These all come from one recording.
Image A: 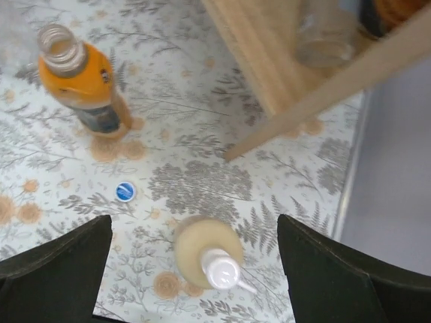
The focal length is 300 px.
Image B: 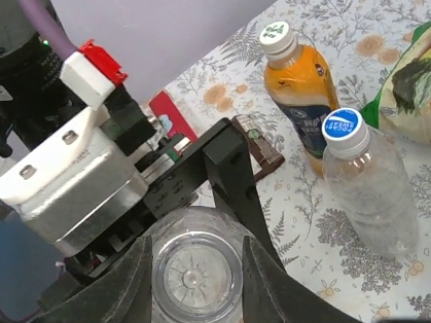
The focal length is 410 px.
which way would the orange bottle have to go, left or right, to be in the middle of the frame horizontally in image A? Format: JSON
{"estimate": "right"}
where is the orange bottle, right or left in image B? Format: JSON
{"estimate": "right"}
